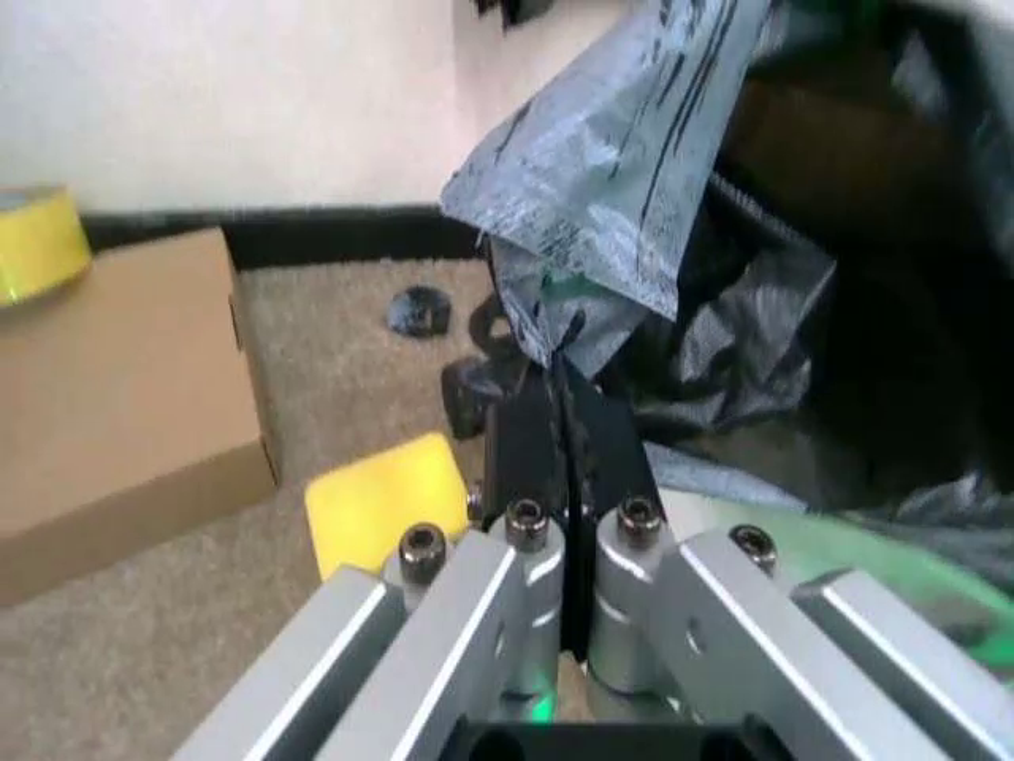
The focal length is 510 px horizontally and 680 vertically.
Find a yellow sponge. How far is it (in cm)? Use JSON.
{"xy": [390, 501], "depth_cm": 37.9}
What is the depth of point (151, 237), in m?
0.461
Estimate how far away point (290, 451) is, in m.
0.419
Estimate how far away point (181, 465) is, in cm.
33.6
